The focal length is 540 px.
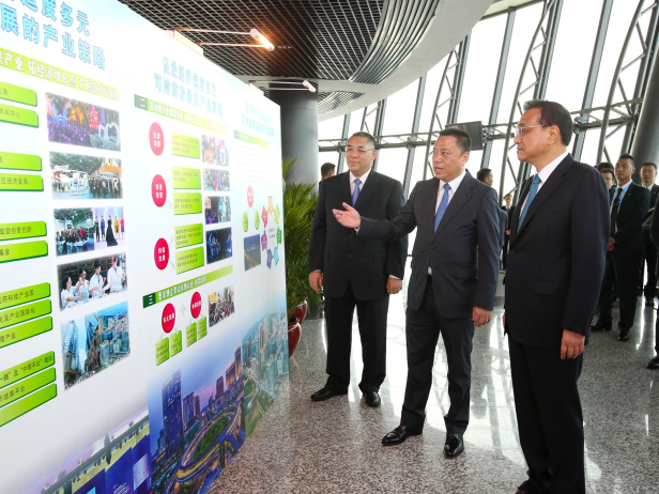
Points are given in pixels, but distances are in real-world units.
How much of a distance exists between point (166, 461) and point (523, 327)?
1430 mm

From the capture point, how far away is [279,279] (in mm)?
3561

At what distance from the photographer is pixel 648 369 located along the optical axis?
385 centimetres

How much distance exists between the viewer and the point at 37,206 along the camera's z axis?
55.2 inches

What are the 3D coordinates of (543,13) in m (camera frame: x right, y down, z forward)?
(3.88, -4.22, 9.58)

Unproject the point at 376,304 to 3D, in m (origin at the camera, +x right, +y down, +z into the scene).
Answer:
(0.28, 0.35, 3.24)

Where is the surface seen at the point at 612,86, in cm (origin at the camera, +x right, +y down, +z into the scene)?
(431, -246, 799)

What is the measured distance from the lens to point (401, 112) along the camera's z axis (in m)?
12.5

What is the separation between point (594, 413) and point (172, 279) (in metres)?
2.52

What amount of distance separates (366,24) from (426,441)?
17.5 ft

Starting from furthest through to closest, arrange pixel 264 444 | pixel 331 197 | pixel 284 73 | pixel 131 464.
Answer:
pixel 284 73
pixel 331 197
pixel 264 444
pixel 131 464

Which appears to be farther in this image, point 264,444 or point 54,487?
point 264,444

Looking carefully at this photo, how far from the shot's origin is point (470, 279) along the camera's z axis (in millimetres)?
2592

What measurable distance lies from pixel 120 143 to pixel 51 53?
35cm

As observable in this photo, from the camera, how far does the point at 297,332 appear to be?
4.24 m

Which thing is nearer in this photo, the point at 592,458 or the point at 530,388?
the point at 530,388

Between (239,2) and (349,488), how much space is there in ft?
17.5

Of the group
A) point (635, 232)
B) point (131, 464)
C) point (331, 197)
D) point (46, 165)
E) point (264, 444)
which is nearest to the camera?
point (46, 165)

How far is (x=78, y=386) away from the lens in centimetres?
156

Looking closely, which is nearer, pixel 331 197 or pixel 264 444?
pixel 264 444

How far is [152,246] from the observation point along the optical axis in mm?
1931

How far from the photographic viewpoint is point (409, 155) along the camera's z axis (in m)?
12.4

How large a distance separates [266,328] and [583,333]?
1.94m
